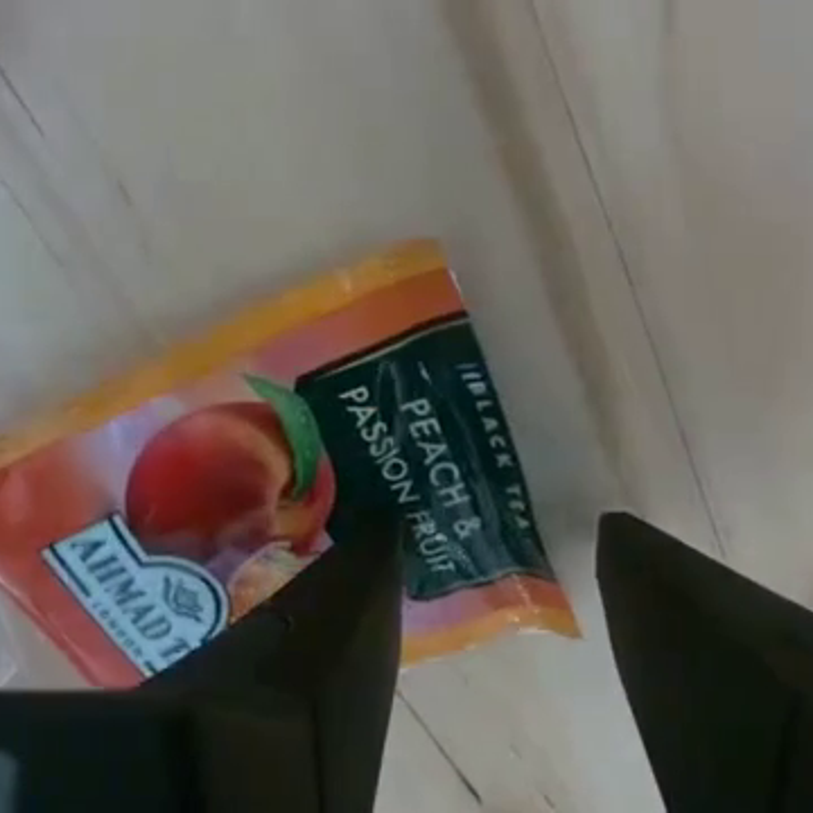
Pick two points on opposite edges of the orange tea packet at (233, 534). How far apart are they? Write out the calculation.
Actual size ≈ 7.7 cm
Endpoints: (28, 611), (508, 432)
Apparent size = √((508 - 28)² + (611 - 432)²) = 512 px
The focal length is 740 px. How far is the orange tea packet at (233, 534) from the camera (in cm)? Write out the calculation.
Depth = focal length · actual size / apparent size = 740 · 7.7 / 512 = 11.1 cm
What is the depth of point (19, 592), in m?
0.110
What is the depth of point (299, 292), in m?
0.095
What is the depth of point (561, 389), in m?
0.102
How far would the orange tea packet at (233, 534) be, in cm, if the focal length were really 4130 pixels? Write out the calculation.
Depth = focal length · actual size / apparent size = 4130 · 7.7 / 512 = 62.1 cm
